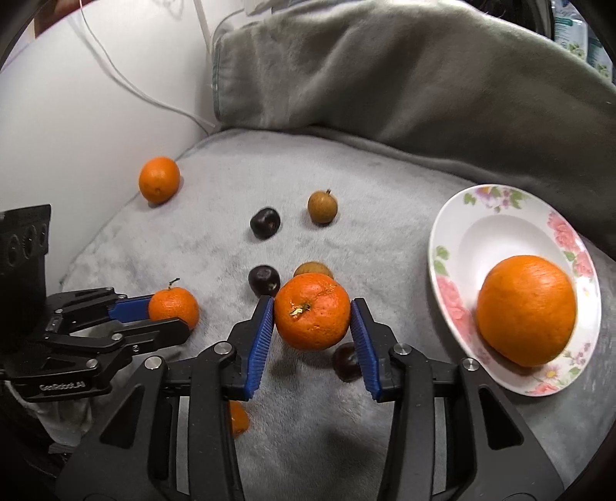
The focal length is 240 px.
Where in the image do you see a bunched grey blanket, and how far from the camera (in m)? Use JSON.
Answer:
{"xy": [385, 77], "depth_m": 0.207}

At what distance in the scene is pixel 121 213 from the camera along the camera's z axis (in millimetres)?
295

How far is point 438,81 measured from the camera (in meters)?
0.173

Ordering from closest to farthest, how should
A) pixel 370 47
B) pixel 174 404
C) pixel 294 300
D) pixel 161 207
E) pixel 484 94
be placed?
1. pixel 174 404
2. pixel 294 300
3. pixel 484 94
4. pixel 370 47
5. pixel 161 207

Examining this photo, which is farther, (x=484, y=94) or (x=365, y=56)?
(x=365, y=56)

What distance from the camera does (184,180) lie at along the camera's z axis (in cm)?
31.1

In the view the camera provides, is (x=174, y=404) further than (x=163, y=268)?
No

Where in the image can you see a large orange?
(526, 310)

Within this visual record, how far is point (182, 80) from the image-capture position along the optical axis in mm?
310

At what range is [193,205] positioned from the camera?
0.866 ft

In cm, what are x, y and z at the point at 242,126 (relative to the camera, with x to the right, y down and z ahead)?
(-11.9, -20.7, 37.4)

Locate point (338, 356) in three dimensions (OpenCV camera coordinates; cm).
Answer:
(1.7, 6.4, 12.4)

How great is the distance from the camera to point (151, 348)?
4.29 inches

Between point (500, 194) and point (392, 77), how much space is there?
0.166 m

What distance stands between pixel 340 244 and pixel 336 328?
0.312ft

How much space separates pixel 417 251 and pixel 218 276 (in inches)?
6.44

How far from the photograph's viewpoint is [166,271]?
201 mm

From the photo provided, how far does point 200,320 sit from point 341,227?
0.139 metres

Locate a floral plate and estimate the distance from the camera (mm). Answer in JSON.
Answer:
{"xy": [454, 231], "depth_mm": 155}

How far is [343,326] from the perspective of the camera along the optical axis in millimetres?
108
